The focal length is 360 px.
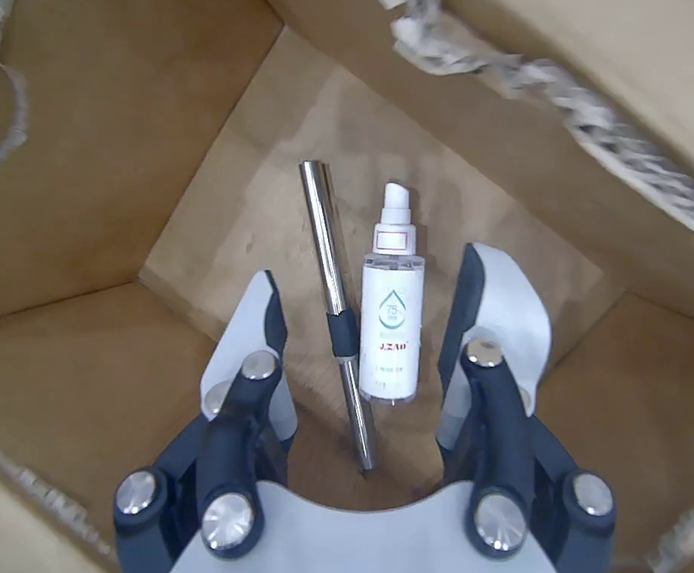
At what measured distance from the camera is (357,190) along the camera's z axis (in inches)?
9.79

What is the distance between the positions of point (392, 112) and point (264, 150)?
0.093 meters

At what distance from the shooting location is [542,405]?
239 millimetres

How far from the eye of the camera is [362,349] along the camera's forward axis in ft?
0.794

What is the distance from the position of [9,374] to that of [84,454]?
0.192ft

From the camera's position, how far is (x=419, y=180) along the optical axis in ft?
0.783

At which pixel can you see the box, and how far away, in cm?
(99, 83), 15.8 cm

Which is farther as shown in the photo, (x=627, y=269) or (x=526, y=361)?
(x=627, y=269)

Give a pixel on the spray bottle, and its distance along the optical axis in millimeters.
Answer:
[392,309], 224 millimeters

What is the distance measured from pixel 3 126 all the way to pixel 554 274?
29.5 cm

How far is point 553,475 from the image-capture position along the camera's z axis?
0.236ft

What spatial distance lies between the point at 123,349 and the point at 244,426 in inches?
8.26

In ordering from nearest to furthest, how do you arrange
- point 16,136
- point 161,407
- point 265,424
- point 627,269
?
point 265,424, point 16,136, point 627,269, point 161,407

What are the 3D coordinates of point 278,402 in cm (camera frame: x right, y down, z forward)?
(-1.6, 2.8, 9.0)

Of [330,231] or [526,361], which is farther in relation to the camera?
[330,231]

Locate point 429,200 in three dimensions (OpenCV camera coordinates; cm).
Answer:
(5.5, -5.5, 24.1)

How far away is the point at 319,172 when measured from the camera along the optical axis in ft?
0.797

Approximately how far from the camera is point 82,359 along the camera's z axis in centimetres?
22.5

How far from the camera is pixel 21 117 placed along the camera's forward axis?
141mm

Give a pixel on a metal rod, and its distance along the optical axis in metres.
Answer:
(330,281), 0.256 metres
